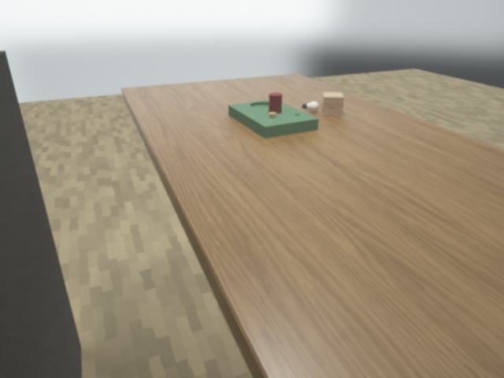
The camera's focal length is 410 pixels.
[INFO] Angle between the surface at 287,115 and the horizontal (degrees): 0
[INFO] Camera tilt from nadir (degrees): 64
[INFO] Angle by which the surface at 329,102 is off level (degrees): 90
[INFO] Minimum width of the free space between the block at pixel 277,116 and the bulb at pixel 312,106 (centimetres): 4.3
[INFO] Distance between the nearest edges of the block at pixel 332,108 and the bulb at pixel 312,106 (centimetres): 0.6
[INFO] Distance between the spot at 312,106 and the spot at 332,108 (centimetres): 4.7
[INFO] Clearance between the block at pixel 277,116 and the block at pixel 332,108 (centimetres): 6.4
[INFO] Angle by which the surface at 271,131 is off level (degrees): 90
